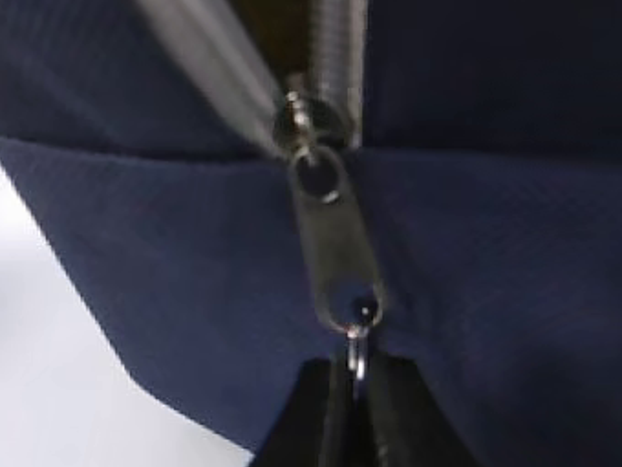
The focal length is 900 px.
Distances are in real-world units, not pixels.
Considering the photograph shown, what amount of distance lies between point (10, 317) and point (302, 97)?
181mm

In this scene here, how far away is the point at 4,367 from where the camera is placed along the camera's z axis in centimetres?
24.8

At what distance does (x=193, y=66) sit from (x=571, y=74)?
4.3cm

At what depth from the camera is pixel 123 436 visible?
8.59 inches

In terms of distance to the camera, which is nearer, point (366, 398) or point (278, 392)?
point (366, 398)

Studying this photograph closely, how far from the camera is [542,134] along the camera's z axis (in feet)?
0.341

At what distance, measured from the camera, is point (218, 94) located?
10.9 centimetres

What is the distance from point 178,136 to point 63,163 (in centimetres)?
2.3

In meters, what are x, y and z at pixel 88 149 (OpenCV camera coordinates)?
(-0.031, -0.012, 0.127)

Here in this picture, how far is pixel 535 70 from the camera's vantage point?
0.323 feet

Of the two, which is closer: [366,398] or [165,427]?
[366,398]

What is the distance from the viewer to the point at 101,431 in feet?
0.725

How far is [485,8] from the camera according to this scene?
0.095m

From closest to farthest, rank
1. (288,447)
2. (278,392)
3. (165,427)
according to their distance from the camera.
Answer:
(288,447) → (278,392) → (165,427)

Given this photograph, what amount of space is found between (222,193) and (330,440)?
0.042 m

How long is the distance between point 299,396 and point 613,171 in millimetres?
45

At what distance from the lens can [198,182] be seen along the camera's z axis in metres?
0.122

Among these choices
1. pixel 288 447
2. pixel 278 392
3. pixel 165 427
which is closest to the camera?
pixel 288 447

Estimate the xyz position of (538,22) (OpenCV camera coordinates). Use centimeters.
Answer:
(2.4, -2.2, 9.4)

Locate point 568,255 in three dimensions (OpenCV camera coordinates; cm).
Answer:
(3.2, 0.3, 10.9)

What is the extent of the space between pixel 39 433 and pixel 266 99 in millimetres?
146

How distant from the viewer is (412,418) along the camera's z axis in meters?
0.098
